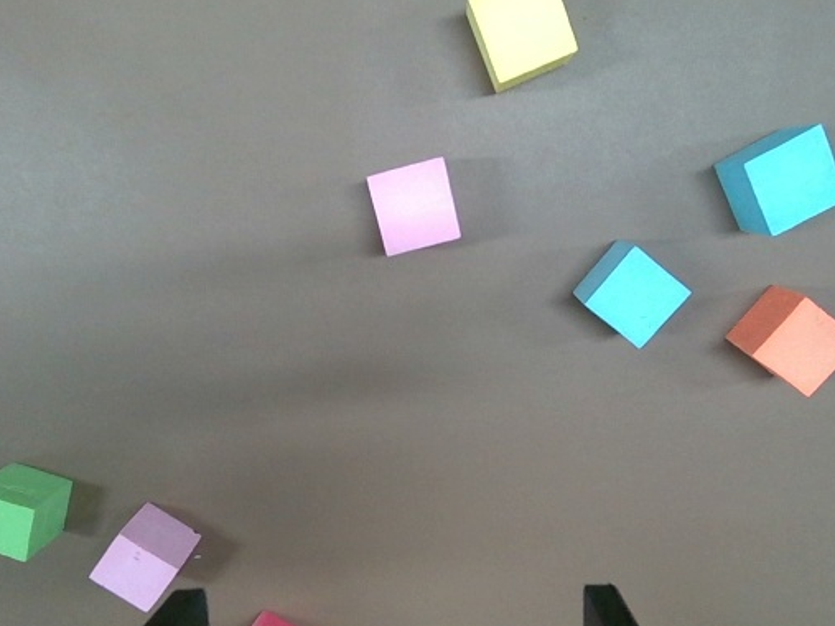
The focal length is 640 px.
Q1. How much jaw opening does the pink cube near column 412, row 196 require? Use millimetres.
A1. It's about 59 millimetres across.

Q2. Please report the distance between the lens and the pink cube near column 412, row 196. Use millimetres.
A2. I'd estimate 480 millimetres.

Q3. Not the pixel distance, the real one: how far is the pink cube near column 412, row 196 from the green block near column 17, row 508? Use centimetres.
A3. Roughly 44.1 centimetres in a straight line.

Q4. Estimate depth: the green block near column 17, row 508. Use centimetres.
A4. I'd say 55.7 centimetres.

